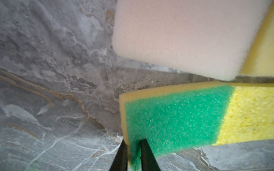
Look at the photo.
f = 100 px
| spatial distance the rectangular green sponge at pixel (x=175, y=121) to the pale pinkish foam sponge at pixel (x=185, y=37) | 0.073 metres |
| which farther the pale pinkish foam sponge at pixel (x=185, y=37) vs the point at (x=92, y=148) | the point at (x=92, y=148) |
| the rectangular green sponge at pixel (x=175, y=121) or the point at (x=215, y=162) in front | the rectangular green sponge at pixel (x=175, y=121) |
